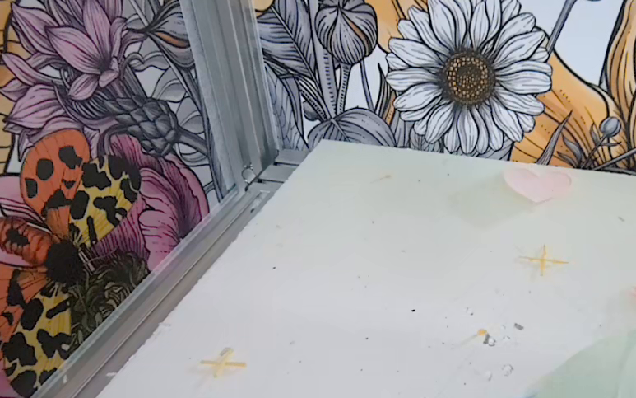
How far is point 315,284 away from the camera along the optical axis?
333mm

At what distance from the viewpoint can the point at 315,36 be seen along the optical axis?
0.463m

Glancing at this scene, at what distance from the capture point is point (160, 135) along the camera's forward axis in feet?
1.432

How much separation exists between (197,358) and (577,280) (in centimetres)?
21.3

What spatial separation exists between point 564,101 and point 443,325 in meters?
0.209

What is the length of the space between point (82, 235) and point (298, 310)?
0.146m

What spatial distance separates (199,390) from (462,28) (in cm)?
29.0

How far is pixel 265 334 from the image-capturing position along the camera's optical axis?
0.303m

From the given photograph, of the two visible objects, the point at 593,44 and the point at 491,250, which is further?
the point at 593,44

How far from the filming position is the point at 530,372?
0.816ft

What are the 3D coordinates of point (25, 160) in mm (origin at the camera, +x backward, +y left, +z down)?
(-344, 147, -14)

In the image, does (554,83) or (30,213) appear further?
(554,83)

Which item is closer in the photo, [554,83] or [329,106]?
[554,83]

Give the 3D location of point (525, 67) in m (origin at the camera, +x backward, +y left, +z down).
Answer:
(-0.401, -0.153, -0.089)

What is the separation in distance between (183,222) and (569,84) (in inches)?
12.01

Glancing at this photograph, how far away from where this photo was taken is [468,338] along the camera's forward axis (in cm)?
27.6

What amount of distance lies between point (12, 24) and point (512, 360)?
296 millimetres

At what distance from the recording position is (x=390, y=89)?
1.500 ft

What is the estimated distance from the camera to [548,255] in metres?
0.324

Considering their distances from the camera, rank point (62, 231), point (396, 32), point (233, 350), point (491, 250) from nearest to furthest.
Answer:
point (233, 350) → point (491, 250) → point (62, 231) → point (396, 32)

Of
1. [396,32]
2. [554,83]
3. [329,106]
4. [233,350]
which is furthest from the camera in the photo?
[329,106]

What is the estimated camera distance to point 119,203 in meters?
0.403

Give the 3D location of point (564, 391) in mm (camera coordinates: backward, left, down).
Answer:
(-235, -116, 84)
